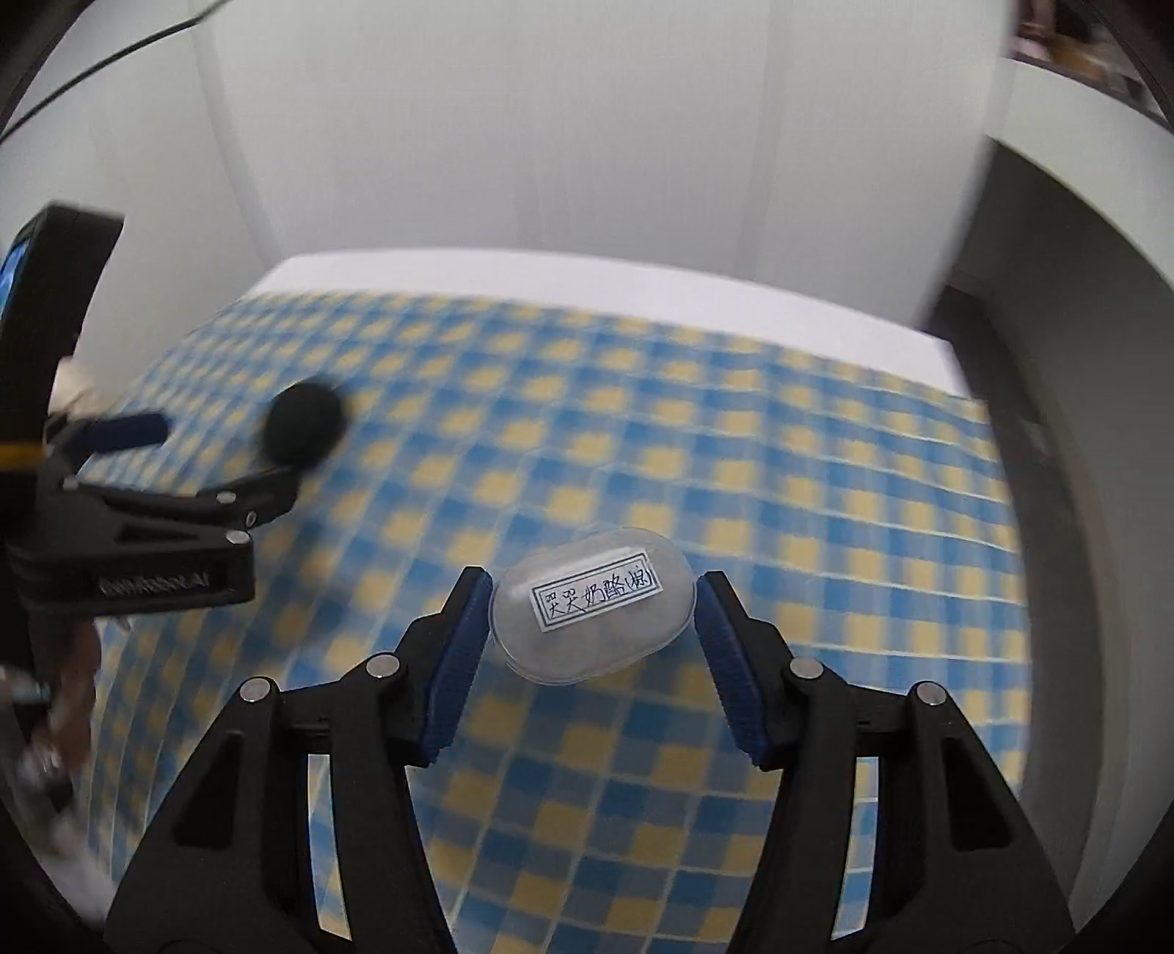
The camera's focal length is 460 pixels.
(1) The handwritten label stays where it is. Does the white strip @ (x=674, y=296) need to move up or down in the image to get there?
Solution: Down.
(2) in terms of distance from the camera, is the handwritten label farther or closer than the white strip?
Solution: Closer.
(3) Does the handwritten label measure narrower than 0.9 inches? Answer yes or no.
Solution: Yes.
